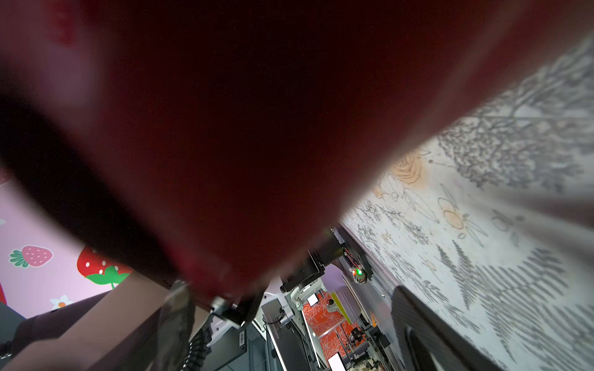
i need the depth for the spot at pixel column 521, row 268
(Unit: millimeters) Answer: The spot at pixel column 521, row 268 sits about 85 millimeters away.
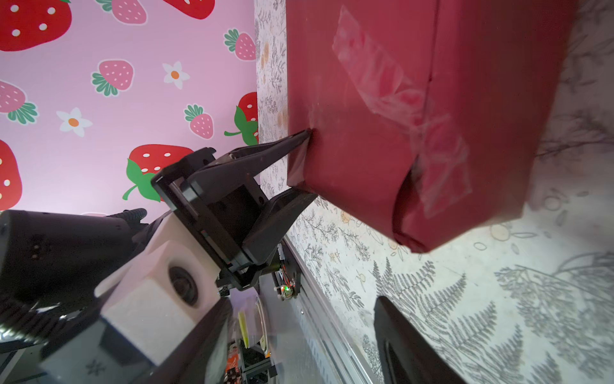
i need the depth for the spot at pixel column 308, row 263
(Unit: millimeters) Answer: The spot at pixel column 308, row 263 sits about 377 millimeters away.
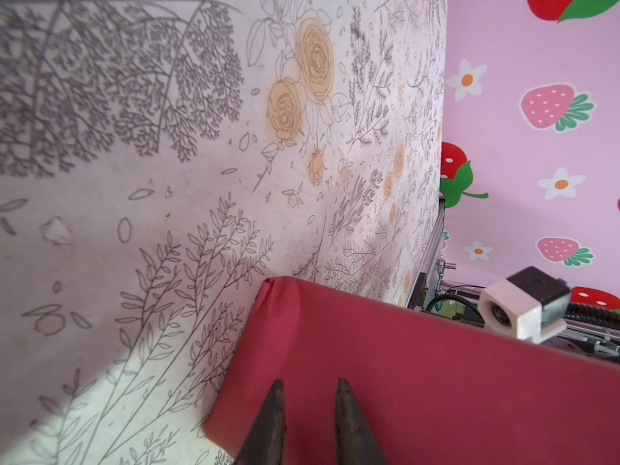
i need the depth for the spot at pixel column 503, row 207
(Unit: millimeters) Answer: The spot at pixel column 503, row 207 sits about 570 millimeters away.
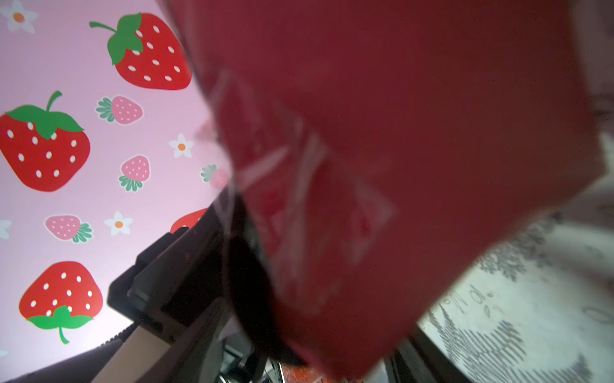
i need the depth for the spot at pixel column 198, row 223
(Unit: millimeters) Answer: The spot at pixel column 198, row 223 sits about 111 millimeters away.
